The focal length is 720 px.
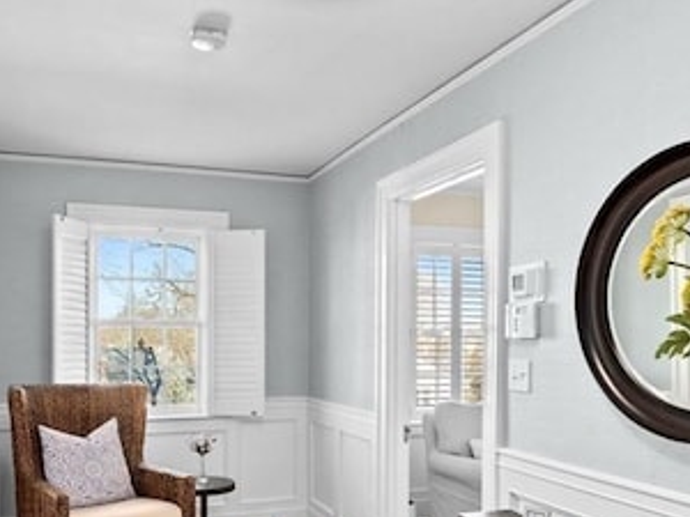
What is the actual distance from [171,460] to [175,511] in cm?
118

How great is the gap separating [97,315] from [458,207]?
2933 millimetres

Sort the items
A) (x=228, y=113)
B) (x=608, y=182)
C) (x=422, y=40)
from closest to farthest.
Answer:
1. (x=608, y=182)
2. (x=422, y=40)
3. (x=228, y=113)

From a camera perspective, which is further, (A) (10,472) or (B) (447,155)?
(A) (10,472)

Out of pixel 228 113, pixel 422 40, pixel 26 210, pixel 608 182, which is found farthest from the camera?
pixel 26 210

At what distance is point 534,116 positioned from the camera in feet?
9.00

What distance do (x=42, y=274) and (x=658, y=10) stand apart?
11.8ft

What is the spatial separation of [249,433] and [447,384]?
1.70m

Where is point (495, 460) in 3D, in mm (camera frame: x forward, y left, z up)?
(2757, -579, -789)

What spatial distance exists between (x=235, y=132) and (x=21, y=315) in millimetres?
1774

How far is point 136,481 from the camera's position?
3.67 m

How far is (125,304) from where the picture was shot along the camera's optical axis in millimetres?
4619

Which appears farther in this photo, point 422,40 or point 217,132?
point 217,132

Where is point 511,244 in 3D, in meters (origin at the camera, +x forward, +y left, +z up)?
(2.83, -0.63, 0.04)

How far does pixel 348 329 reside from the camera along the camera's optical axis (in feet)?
14.2

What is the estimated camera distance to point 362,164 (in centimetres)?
425

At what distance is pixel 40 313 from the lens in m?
4.35

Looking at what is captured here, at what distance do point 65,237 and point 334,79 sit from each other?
2.06 metres

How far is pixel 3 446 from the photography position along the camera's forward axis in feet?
13.5

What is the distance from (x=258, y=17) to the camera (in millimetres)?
2650

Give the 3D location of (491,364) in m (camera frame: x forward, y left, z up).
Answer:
(2.85, -0.57, -0.42)

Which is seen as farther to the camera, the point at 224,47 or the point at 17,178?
the point at 17,178

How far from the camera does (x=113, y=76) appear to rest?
10.4 feet
